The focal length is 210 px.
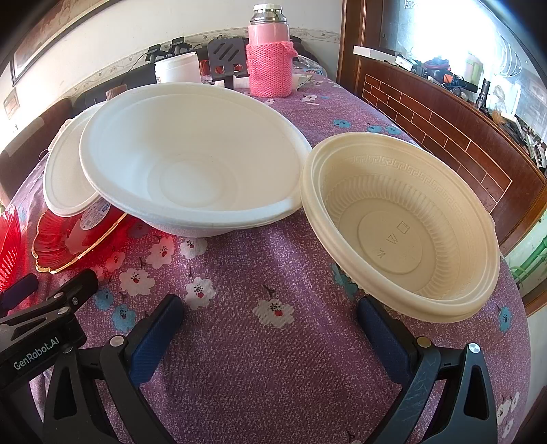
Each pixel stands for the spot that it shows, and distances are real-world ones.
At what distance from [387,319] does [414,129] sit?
0.930 m

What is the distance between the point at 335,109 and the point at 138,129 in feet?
0.899

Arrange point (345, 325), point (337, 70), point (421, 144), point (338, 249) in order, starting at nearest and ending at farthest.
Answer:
point (338, 249)
point (345, 325)
point (421, 144)
point (337, 70)

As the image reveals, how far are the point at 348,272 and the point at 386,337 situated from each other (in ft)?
0.118

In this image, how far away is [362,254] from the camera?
0.418 ft

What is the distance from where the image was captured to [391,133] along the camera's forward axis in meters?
0.216

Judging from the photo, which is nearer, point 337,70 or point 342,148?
point 342,148

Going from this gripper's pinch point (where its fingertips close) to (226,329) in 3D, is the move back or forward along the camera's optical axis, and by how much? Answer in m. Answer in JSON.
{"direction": "back", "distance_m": 0.026}

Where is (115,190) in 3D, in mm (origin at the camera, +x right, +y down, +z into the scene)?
(-62, -18, 65)

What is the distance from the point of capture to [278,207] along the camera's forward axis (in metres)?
0.092

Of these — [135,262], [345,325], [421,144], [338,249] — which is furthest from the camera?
[421,144]

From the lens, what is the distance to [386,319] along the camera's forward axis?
80 mm

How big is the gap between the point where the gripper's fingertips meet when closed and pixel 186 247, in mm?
64

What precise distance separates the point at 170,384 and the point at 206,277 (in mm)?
69

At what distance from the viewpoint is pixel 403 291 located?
6.8cm

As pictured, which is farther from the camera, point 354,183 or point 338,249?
point 354,183

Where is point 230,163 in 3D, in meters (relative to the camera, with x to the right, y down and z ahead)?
(-0.031, -0.057, 0.154)

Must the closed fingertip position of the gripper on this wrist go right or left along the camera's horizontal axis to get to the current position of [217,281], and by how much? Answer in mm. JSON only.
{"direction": "left", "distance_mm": 32}

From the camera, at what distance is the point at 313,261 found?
0.126 meters

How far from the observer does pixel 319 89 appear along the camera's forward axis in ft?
1.095

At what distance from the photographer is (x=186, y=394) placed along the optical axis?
0.262 feet

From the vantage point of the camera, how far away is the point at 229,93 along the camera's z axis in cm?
14.6

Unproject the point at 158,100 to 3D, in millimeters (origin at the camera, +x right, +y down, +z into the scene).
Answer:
(-87, -107, 122)

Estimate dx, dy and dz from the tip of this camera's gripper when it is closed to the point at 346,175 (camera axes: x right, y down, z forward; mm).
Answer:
(53, -79, 7)

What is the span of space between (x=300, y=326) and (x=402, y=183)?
0.450ft

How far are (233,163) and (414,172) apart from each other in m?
0.148

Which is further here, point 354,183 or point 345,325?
point 354,183
